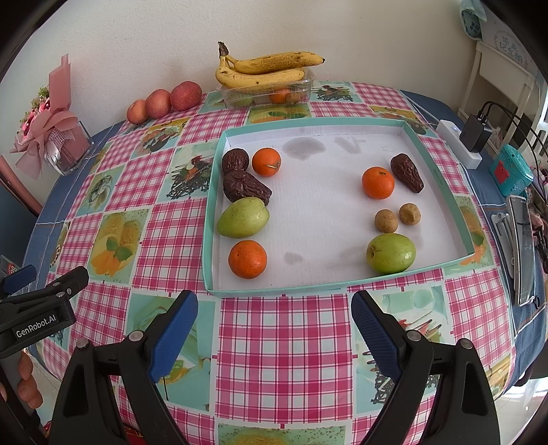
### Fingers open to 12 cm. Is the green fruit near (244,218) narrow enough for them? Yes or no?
Yes

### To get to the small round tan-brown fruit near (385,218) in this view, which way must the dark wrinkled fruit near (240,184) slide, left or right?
Right

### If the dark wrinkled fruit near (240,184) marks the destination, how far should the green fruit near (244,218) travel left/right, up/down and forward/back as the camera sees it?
Left: 0.8 cm, then up: 3.9 cm, then forward: 2.5 cm

